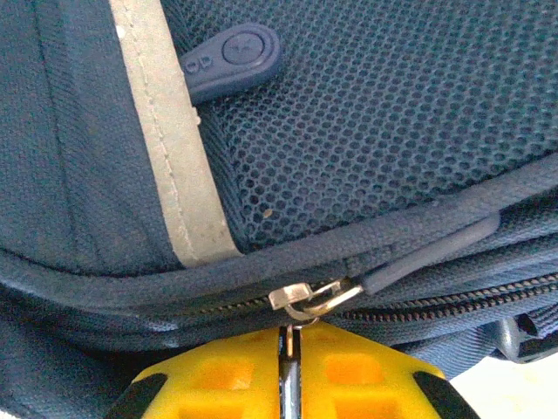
In image terms, the vertical direction the student bag at (392, 131) must move to reach the metal zipper slider at (309, 297) is down.
Looking at the student bag at (392, 131), you'd find the gripper off to the left in this shot.
